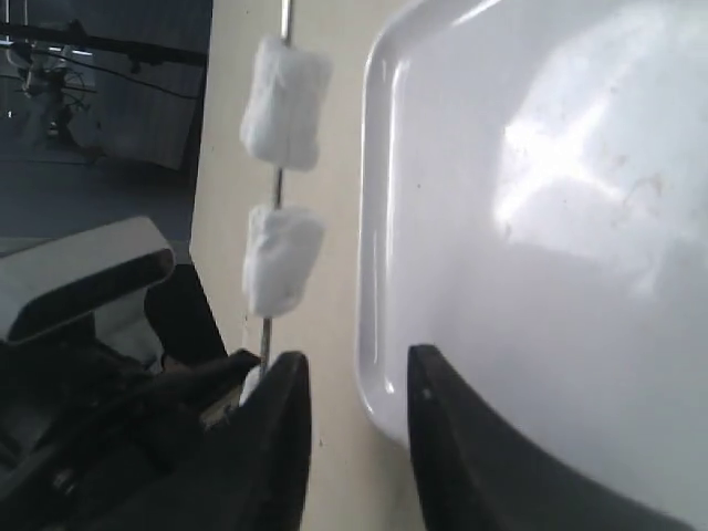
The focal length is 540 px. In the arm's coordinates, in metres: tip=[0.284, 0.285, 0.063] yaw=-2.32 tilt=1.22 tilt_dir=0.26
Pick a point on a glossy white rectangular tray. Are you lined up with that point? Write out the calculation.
Glossy white rectangular tray: pixel (575, 278)
Spot straight below the gripper: (614, 387)
Offset right in the image ~ -0.011 m
Offset up in the image ~ 0.031 m
Image right, in the arm's axes = (cos(yaw), sin(yaw)) = (cos(-2.32), sin(-2.32)) = (-0.681, -0.732)
Image up, in the arm's axes = (-sin(yaw), cos(yaw)) = (0.732, -0.681)
Move = offset right * image right + offset up * image up = -0.011 * (-0.681, -0.732) + 0.031 * (0.732, -0.681) = (0.030, -0.013) m
New position = tip + move = (0.284, 0.285) + (0.030, -0.013) = (0.314, 0.272) m
Distance to move = sqrt(0.030**2 + (-0.013)**2) = 0.033 m
Lined up (within 0.02 m)? 0.033 >= 0.02, so no
